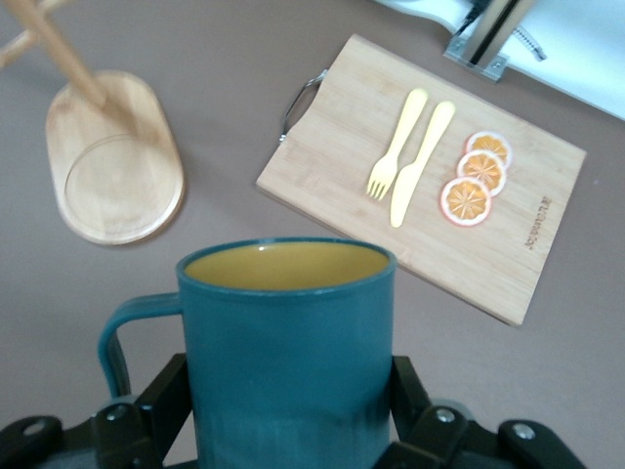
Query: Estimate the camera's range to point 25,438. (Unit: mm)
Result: around 96mm
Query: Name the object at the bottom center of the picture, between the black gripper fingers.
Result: a teal mug
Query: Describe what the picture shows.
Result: A black gripper holds a teal mug with a yellow interior above a gray surface, with a wooden board holding a fork, a knife and citrus slices, and a wooden stand nearby.
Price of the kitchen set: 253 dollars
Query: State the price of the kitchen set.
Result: 253 dollars
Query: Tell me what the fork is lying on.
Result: a wooden cutting board
